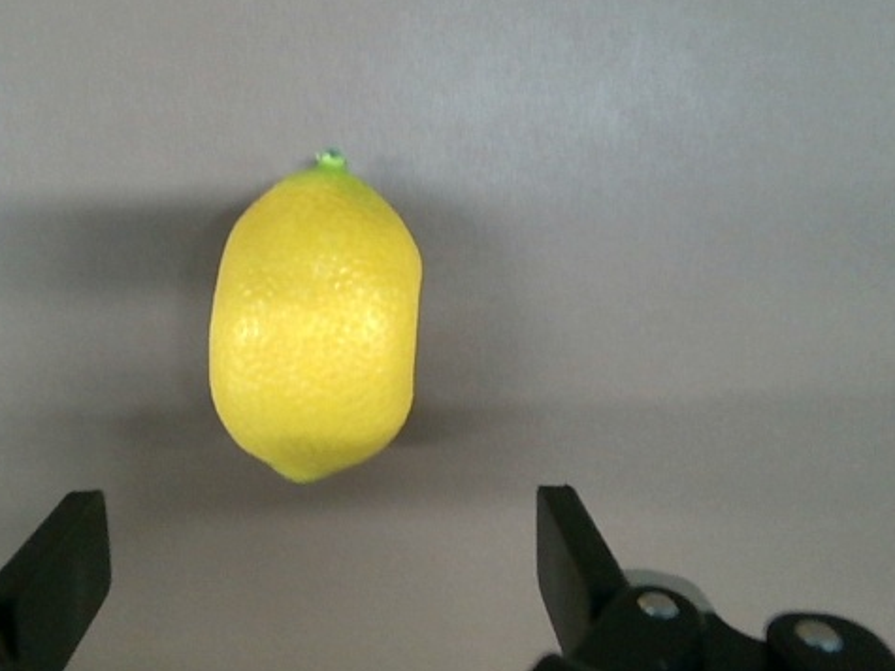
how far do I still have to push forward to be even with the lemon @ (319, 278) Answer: 30 millimeters
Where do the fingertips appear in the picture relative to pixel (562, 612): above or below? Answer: above
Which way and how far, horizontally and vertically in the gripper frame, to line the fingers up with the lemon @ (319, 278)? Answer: 2 millimeters to the left; 45 millimeters up
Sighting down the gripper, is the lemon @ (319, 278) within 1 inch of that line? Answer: no
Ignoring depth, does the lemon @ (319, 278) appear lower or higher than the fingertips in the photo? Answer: higher
